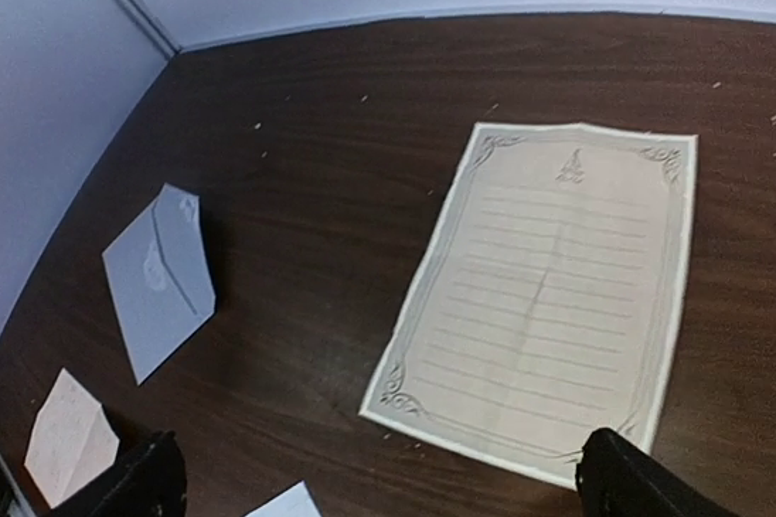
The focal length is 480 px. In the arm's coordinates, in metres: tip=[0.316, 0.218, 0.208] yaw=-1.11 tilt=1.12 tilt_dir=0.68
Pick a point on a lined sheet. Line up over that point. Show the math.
Lined sheet: at (533, 340)
Spot straight below the gripper: (524, 495)
Gap right in the picture ≈ 0.017 m
Gap up in the picture ≈ 0.095 m
Picture right, in the arm's axes = (cos(yaw), sin(yaw)) = (cos(-1.11), sin(-1.11)) = (0.445, -0.896)
Picture up, in the arm's axes = (-sin(yaw), cos(yaw)) = (0.896, 0.445)
Move = gap right × picture right + gap up × picture up = 0.017 × (0.445, -0.896) + 0.095 × (0.896, 0.445) = (0.093, 0.027) m
Target = tip + move = (0.316, 0.218) + (0.093, 0.027) = (0.409, 0.245) m
Length of the move = √(0.093² + 0.027²) = 0.097 m
Lined up to begin with (within 0.02 m)? 0.097 ≥ 0.02, so no
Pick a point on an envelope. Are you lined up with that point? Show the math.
Envelope: at (159, 278)
Spot straight below the gripper: (524, 495)
Gap right in the picture ≈ -0.337 m
Gap up in the picture ≈ 0.218 m
Picture right, in the arm's axes = (cos(yaw), sin(yaw)) = (cos(-1.11), sin(-1.11)) = (0.445, -0.896)
Picture up, in the arm's axes = (-sin(yaw), cos(yaw)) = (0.896, 0.445)
Move = gap right × picture right + gap up × picture up = -0.337 × (0.445, -0.896) + 0.218 × (0.896, 0.445) = (0.045, 0.399) m
Target = tip + move = (0.316, 0.218) + (0.045, 0.399) = (0.361, 0.617) m
Length of the move = √(0.045² + 0.399²) = 0.402 m
Lined up (within 0.02 m)? 0.402 ≥ 0.02, so no
